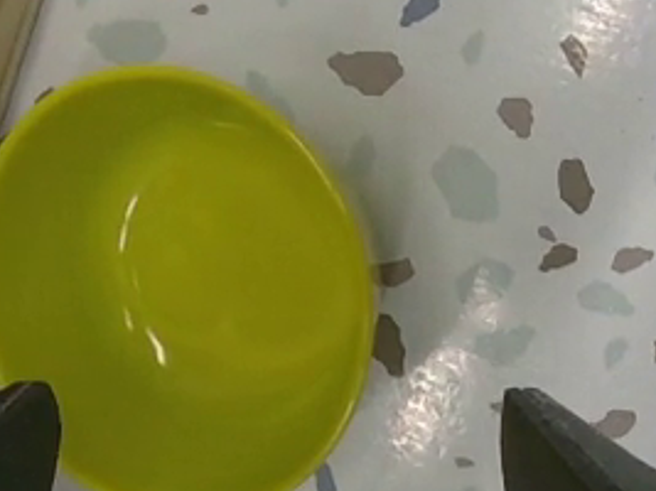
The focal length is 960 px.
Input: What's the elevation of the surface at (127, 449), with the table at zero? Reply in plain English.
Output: It's 3.8 centimeters up.
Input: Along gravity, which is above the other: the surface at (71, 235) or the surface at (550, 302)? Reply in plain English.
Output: It's the surface at (71, 235).
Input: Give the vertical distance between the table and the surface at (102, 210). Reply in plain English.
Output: It's 1.9 centimeters up.
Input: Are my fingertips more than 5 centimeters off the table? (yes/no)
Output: Yes.
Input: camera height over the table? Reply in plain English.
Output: The camera is at 24.6 centimeters.
